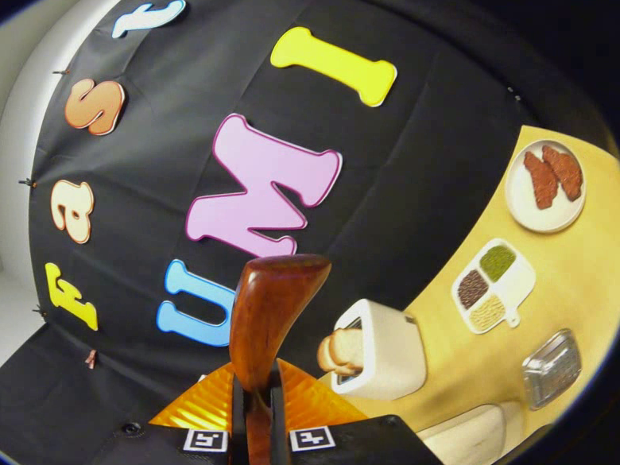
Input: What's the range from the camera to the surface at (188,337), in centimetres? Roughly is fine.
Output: 78 centimetres
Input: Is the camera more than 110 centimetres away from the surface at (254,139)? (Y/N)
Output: N
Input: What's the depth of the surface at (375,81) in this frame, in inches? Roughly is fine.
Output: 19 inches
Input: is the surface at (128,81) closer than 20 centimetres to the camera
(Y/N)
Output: N
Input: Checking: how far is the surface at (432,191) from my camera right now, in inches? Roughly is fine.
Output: 23 inches
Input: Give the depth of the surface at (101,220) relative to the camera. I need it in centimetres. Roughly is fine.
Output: 61 centimetres
